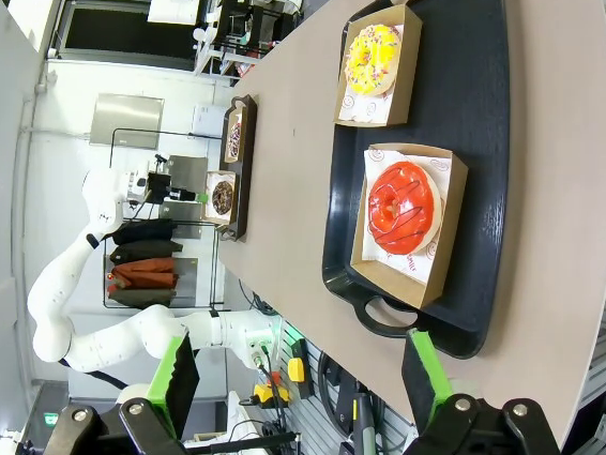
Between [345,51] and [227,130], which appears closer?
[345,51]

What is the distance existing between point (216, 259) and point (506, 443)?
461.6 centimetres

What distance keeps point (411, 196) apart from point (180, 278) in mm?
4401

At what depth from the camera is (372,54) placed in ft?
1.408

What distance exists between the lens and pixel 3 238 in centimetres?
307.7

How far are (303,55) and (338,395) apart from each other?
704 millimetres

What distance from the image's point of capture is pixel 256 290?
89.1 centimetres

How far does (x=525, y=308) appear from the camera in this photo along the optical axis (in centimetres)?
27.4

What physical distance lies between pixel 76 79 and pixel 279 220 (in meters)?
4.146

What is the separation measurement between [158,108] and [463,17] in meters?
4.254

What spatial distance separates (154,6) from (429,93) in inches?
122.79

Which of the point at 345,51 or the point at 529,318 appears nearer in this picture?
the point at 529,318

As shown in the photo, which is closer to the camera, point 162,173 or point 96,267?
point 162,173

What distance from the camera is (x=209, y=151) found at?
4318 millimetres

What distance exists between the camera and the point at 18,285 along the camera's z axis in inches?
138.51

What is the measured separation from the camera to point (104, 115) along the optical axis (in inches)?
150.07

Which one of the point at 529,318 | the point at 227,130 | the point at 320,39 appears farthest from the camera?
the point at 227,130

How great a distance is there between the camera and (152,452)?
0.072 m

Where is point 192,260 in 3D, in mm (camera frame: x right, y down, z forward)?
(-1311, 392, 4454)

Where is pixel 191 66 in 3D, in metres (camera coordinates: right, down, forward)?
(-1.289, -1.875, 4.120)

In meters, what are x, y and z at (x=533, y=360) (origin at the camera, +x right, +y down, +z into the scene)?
(0.185, 0.105, 0.259)

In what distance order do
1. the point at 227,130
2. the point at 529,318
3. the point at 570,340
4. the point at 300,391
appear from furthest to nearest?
the point at 227,130, the point at 300,391, the point at 529,318, the point at 570,340

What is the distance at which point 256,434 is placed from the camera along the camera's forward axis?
3.650 ft
